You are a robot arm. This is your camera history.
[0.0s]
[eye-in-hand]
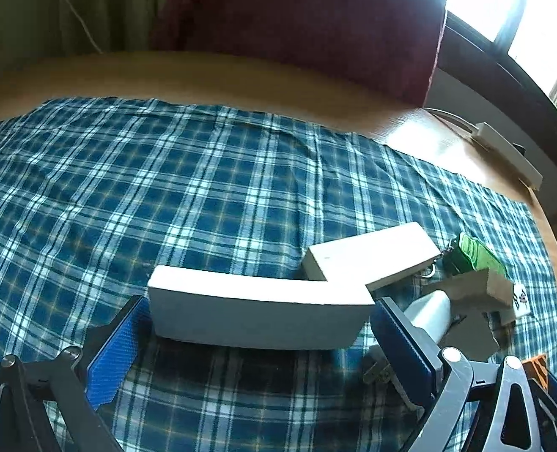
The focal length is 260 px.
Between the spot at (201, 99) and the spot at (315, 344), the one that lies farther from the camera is the spot at (201, 99).
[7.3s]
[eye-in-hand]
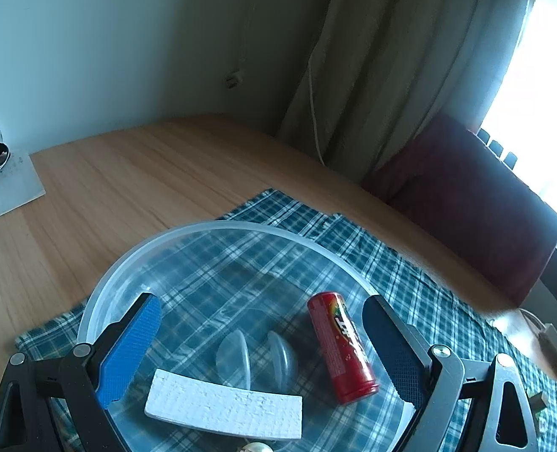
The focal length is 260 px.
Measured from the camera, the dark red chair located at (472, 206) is 46 cm away.
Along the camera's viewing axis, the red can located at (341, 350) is 16 cm out.
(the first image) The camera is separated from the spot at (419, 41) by 28 cm.
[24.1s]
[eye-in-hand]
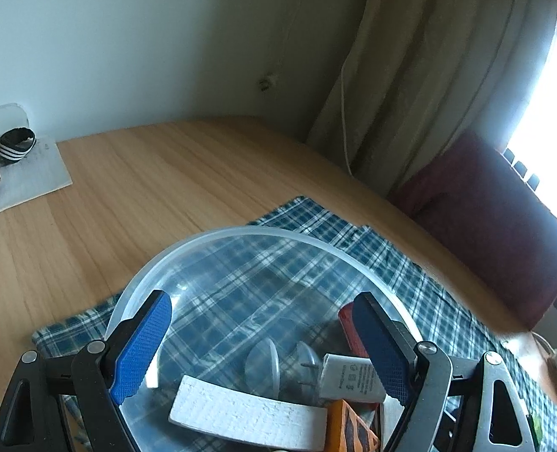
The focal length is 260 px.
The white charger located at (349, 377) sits 13 cm from the camera.
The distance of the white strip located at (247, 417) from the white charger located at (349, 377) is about 6 cm.
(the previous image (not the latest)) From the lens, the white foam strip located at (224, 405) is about 12 cm away.
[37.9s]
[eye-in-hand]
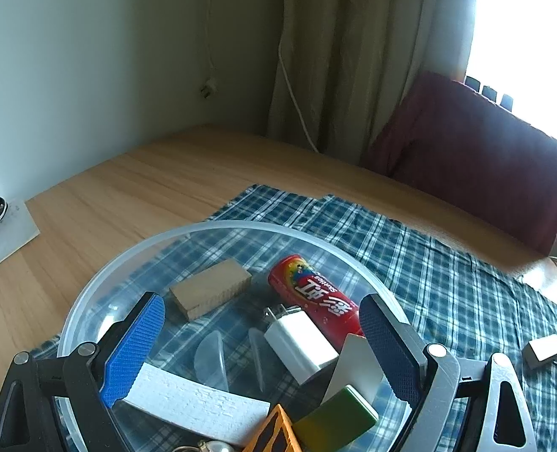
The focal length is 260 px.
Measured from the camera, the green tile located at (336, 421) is 10 cm away.
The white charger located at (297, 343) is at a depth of 14 cm.
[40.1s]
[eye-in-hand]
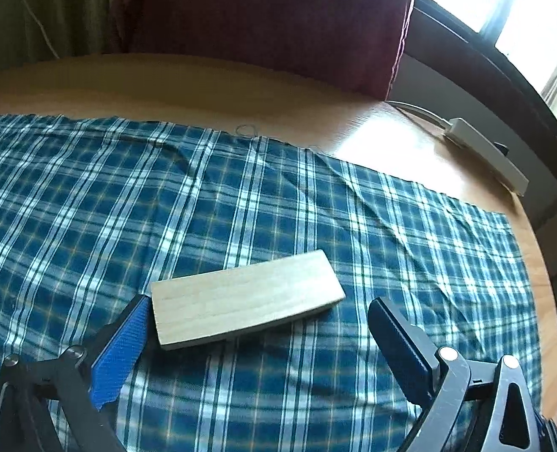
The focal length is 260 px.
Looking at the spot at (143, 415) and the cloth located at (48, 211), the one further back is the cloth located at (48, 211).
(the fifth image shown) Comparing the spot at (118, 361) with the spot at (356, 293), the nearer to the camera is the spot at (118, 361).
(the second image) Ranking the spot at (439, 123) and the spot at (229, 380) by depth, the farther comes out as the spot at (439, 123).
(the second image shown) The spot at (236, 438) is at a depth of 11 cm.
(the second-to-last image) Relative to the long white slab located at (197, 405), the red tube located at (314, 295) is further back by 6 cm.
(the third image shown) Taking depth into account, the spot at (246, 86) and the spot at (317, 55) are 23 cm apart.
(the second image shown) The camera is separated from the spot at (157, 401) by 10 cm.
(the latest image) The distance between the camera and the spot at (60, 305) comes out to 8 cm.
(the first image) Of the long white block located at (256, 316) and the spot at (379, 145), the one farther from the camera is the spot at (379, 145).
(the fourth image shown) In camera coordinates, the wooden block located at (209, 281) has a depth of 19 cm.
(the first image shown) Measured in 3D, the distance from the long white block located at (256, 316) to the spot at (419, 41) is 44 cm.
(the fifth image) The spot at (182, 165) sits 15 cm from the camera.
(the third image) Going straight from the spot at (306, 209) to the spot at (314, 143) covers 42 cm.
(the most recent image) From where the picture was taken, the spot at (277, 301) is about 10 cm away.
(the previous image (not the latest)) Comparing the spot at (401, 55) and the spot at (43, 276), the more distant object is the spot at (401, 55).
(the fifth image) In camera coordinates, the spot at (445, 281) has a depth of 14 cm.
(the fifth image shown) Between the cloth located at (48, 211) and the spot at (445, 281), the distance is 25 cm.
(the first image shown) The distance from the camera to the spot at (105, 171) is 15 cm.
